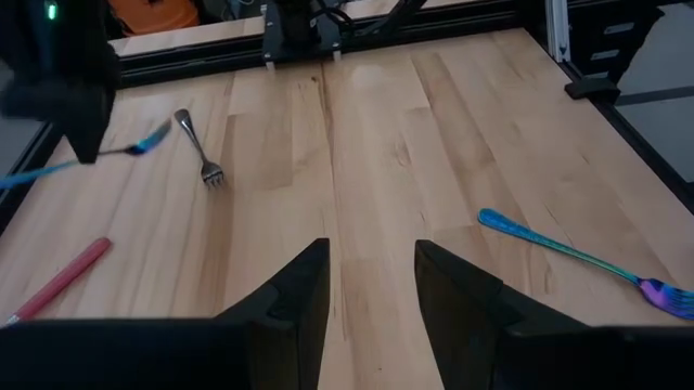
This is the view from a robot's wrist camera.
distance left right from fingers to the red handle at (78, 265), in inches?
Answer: Left: 11.3 inches
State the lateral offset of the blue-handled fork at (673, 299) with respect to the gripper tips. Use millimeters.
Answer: Right: 248 millimeters
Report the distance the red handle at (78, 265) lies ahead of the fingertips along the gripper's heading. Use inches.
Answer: 8.4 inches
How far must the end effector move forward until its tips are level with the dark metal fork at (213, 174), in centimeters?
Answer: 30.6 centimeters
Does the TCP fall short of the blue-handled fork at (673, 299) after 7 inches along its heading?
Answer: No
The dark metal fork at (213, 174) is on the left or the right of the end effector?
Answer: Left
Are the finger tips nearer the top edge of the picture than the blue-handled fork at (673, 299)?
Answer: Yes
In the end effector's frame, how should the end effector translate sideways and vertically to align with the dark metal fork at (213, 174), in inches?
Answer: Left: 6.9 inches, down: 2.4 inches
